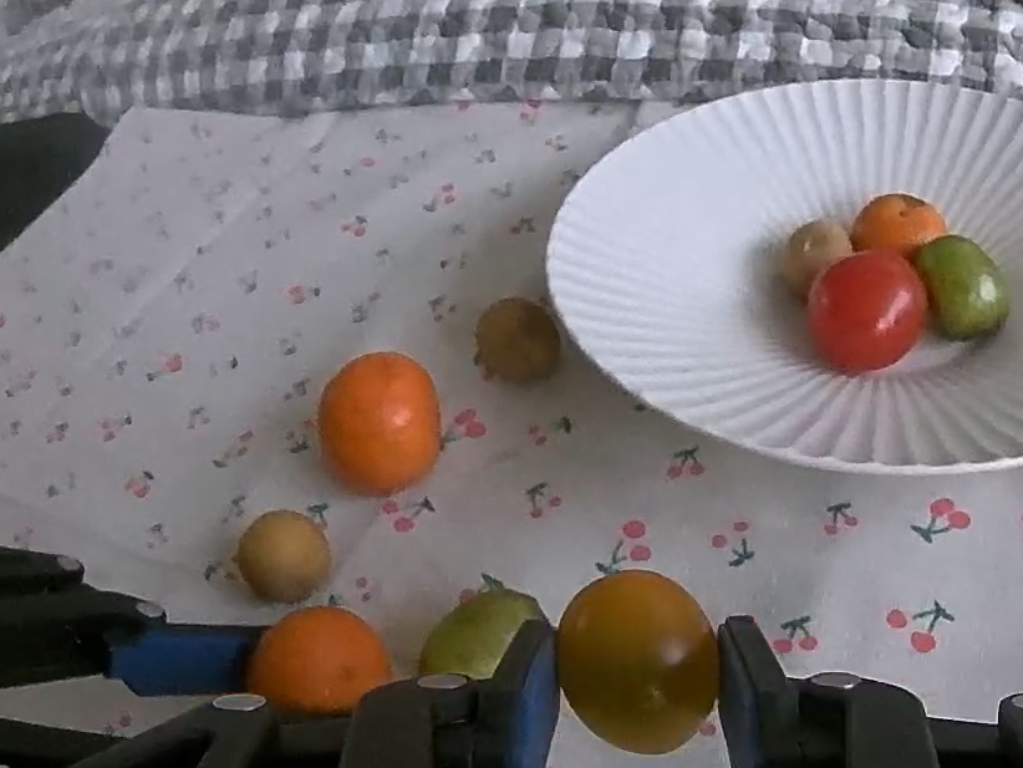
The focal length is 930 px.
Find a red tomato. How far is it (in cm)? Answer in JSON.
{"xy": [864, 306], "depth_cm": 27.1}
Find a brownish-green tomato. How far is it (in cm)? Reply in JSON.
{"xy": [636, 644], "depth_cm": 13.0}
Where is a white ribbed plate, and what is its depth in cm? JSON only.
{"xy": [663, 244], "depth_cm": 31.8}
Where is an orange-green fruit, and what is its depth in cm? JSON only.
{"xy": [317, 660], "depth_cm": 20.4}
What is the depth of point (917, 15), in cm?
40.1
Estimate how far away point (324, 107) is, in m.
0.501
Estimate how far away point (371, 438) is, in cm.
26.3
